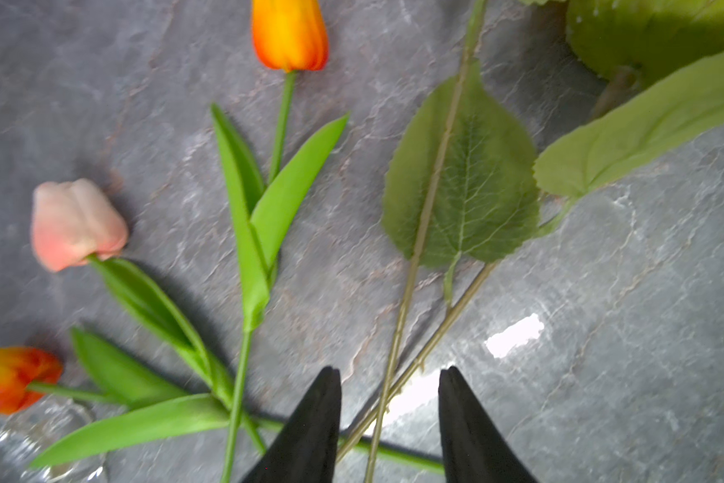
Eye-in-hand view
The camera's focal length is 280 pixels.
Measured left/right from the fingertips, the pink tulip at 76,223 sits 16 cm left.
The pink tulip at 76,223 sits 15 cm from the camera.
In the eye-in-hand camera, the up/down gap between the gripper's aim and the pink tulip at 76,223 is 2 cm up.
